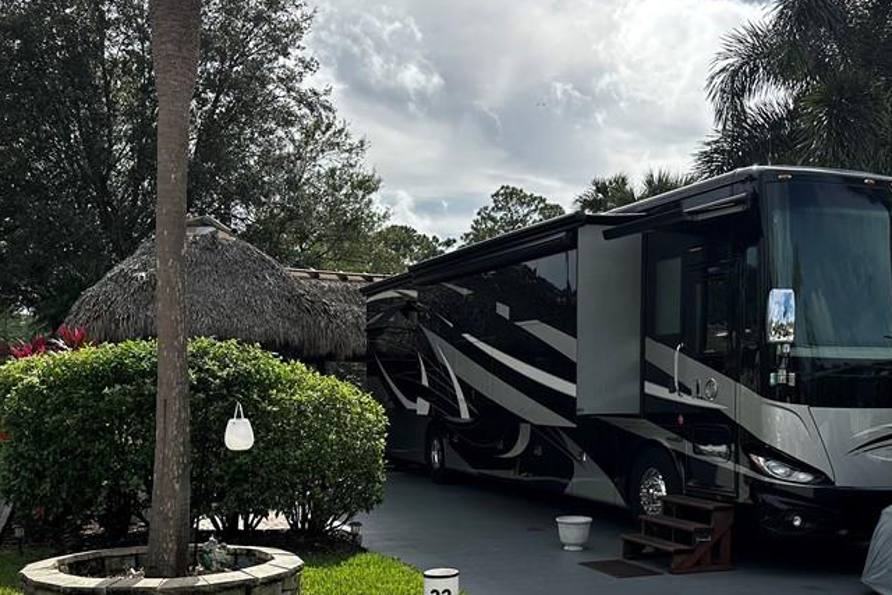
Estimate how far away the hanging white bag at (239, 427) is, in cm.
746.5
